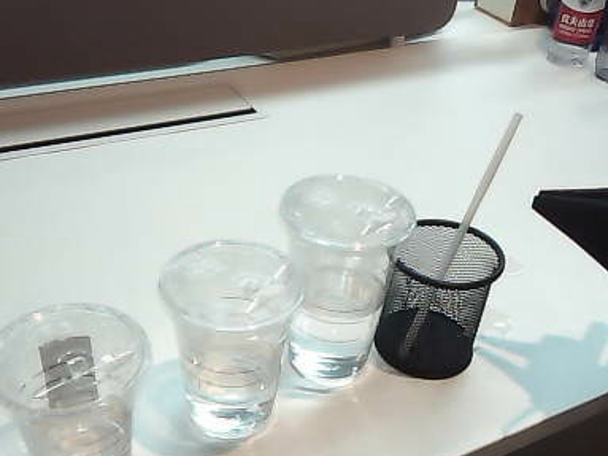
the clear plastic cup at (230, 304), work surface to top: 5.0 inches
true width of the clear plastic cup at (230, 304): 3.0 inches
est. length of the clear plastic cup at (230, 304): 5.5 inches
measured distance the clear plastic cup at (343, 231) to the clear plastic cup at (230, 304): 3.6 inches
